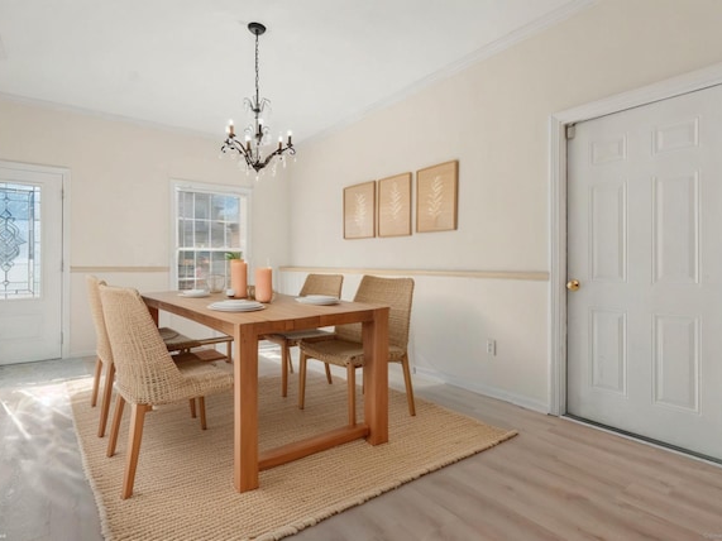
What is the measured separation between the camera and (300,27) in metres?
2.88

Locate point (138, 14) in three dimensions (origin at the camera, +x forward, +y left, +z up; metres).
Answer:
(2.73, 1.42, 1.64)

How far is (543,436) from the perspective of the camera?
7.89ft

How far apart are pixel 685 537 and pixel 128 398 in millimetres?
2248

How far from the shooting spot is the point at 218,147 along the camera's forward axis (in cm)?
522

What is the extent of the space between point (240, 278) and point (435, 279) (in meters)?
1.66

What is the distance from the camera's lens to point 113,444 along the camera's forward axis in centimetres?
211

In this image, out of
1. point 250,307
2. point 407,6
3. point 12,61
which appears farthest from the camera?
point 12,61

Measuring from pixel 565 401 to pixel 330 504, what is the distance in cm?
180

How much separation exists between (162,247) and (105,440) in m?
2.93

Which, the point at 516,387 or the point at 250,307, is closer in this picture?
the point at 250,307

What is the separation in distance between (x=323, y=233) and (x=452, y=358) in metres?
2.38

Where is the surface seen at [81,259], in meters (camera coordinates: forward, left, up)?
(4.40, 2.87, 0.11)

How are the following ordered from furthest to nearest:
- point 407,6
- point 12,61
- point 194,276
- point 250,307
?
1. point 194,276
2. point 12,61
3. point 407,6
4. point 250,307

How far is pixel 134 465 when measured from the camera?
1.78m

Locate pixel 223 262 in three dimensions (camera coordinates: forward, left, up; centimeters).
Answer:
(535, 173, 10)

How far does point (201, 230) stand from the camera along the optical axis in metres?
5.20

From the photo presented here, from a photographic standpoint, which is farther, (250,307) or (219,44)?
(219,44)

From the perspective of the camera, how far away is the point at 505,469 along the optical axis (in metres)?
2.03

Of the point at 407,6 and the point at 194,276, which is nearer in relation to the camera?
the point at 407,6

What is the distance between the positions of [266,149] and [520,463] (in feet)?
15.8

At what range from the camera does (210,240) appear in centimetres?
526

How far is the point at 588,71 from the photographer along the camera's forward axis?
2.57 metres
